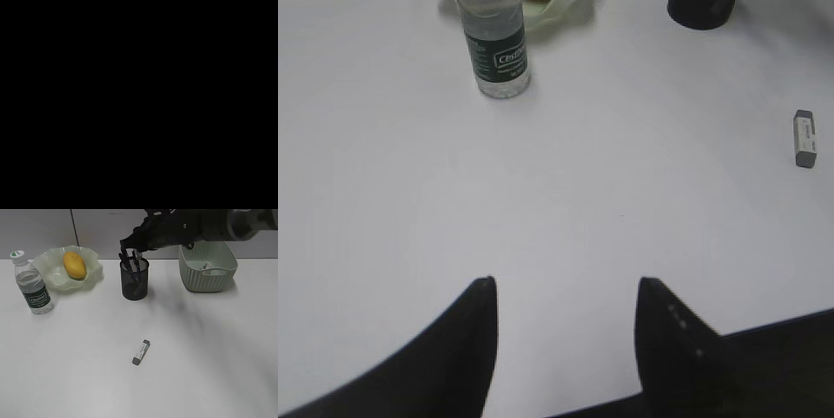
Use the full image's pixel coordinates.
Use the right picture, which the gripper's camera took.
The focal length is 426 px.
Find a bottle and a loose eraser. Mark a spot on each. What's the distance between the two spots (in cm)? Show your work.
Bottle: at (497, 52), depth ≈ 41.1 cm
Loose eraser: at (805, 138), depth ≈ 41.8 cm
Offset across the image ≈ 30.9 cm
Depth offset = 41.8 − 41.1 = 0.7 cm
Distance = √(offset across the image² + depth offset²) = √(30.9² + 0.7²) = 30.9 cm
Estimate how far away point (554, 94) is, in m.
0.466
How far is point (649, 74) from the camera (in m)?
0.481
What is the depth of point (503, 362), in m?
0.319
